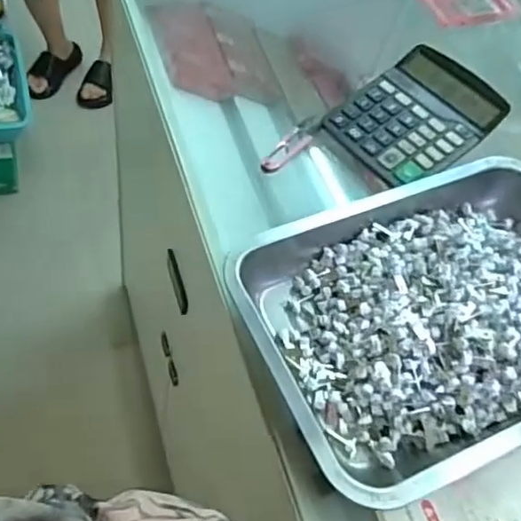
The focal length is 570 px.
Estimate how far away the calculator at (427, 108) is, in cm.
57.0
